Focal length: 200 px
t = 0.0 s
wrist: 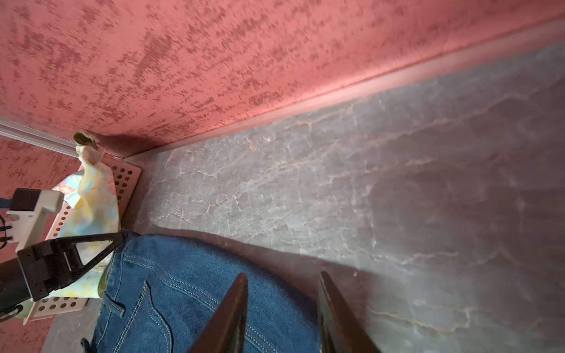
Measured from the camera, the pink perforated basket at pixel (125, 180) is 46 cm away.
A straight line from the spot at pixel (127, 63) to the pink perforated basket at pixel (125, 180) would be 32 cm long.
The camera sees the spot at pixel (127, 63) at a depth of 24 cm.
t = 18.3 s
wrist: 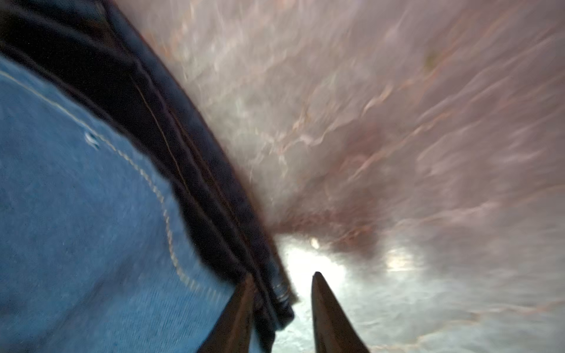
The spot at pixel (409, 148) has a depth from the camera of 9 cm.
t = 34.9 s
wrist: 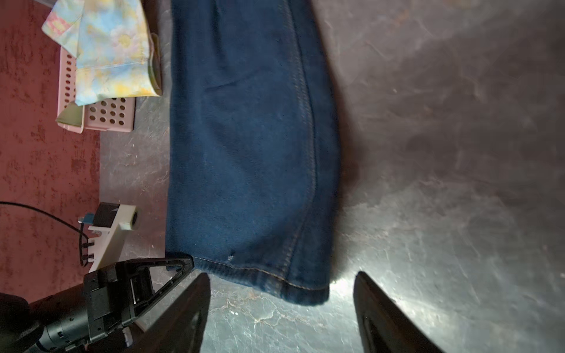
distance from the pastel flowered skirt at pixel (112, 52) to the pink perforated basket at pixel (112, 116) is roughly 11 cm
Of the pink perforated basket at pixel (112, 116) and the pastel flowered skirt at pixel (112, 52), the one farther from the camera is the pink perforated basket.
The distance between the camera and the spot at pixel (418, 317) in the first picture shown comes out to 12 cm.
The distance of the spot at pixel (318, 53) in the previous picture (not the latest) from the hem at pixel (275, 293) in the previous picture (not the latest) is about 13 cm.
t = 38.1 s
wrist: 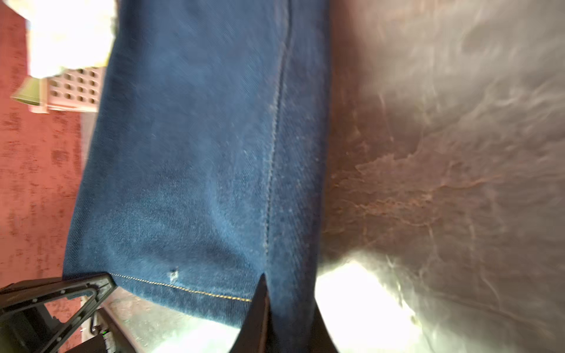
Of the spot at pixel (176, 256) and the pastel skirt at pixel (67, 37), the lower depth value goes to the spot at pixel (176, 256).
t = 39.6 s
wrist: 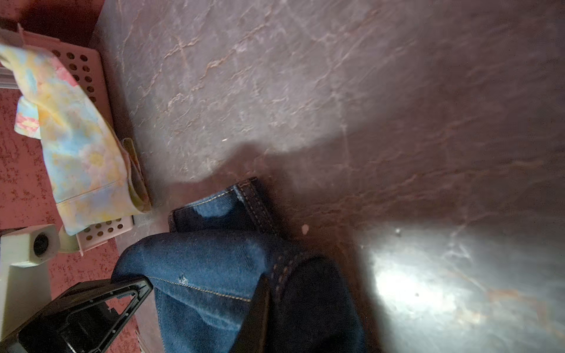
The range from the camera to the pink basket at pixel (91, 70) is 33 cm.
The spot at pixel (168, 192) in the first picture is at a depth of 37 cm.
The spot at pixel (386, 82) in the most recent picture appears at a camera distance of 10 cm.
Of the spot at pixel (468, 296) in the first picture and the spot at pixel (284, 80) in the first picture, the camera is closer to the spot at pixel (468, 296) in the first picture.
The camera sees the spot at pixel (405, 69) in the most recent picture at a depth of 9 cm.
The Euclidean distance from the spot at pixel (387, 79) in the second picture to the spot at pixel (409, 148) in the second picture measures 3 cm.
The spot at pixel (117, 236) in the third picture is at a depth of 27 cm.
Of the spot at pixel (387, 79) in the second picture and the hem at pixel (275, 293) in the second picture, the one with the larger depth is the hem at pixel (275, 293) in the second picture.
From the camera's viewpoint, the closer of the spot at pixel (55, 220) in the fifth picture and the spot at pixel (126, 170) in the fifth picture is the spot at pixel (126, 170) in the fifth picture.
